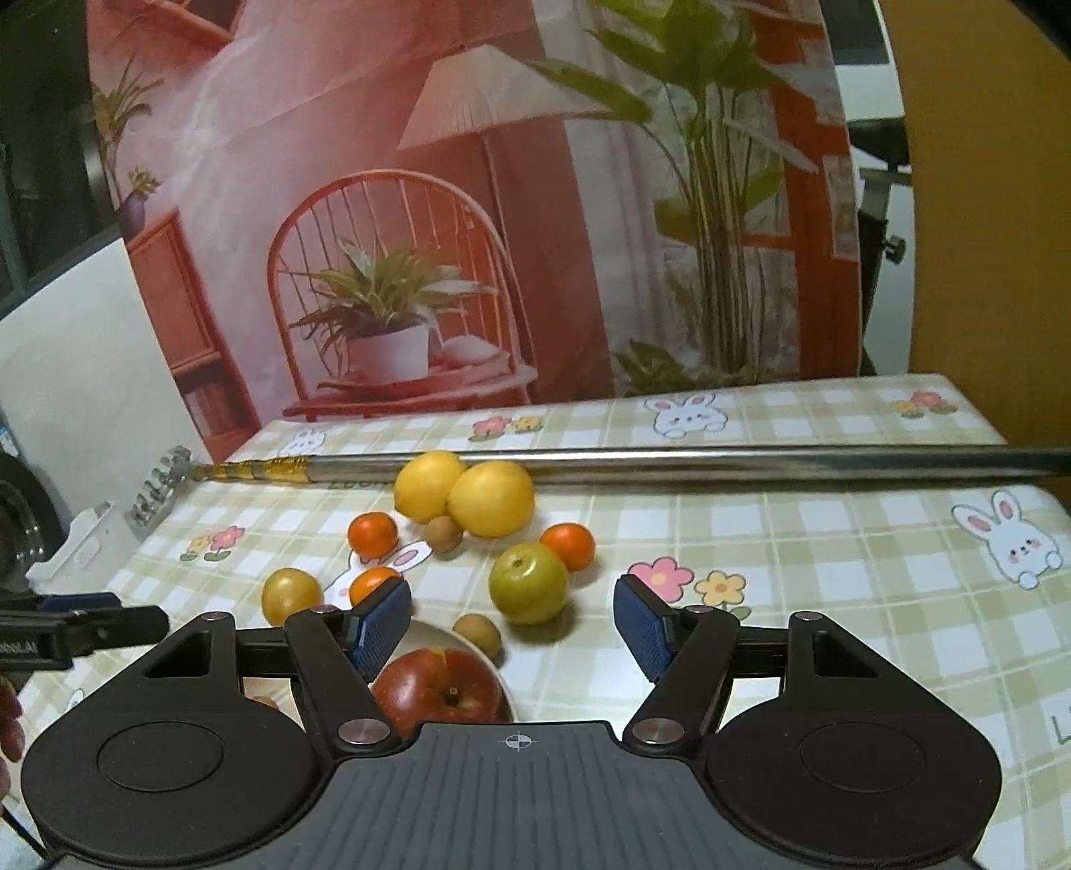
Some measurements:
1. Assuming the large red apple stays put, should the yellow-green fruit @ (492, 500) be carried down or up in the picture to reach it?
Down.
2. If the gripper fingers can only open to 0.025m, is the yellow-green fruit @ (492, 500) too wide to fit between them? (yes/no)
Yes.
3. Imagine the robot picked up the large red apple and placed it at the yellow-green fruit @ (492, 500). Would it have moved the object closer to the camera or farther from the camera?
Farther.
